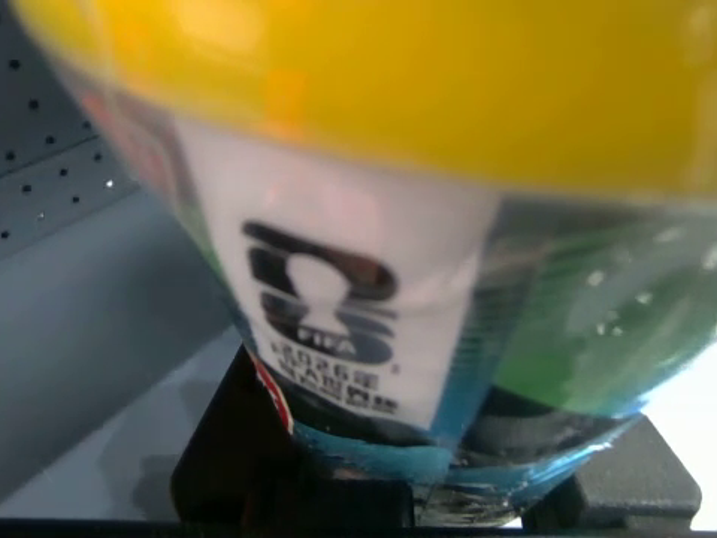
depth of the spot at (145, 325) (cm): 31.4
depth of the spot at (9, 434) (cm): 25.9
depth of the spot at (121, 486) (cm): 24.8
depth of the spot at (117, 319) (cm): 31.4
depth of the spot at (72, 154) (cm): 33.3
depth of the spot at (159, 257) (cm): 35.2
